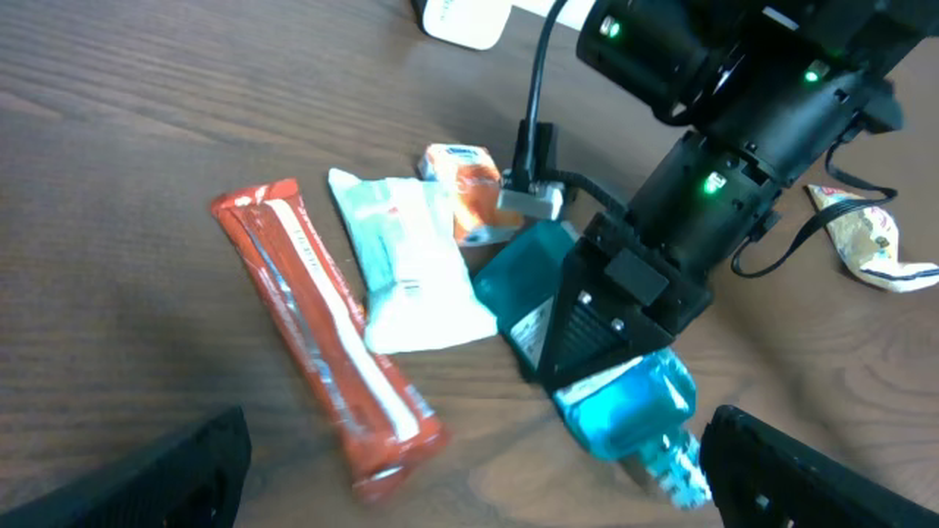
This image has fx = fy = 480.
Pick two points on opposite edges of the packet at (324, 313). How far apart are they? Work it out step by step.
Real span ≈ 17.5 cm
Endpoints: (258, 186), (407, 474)
Span in the image = √((407 - 258)² + (474 - 186)²) = 324 px
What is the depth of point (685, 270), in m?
0.232
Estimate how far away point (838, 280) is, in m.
0.596
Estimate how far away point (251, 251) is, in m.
0.247
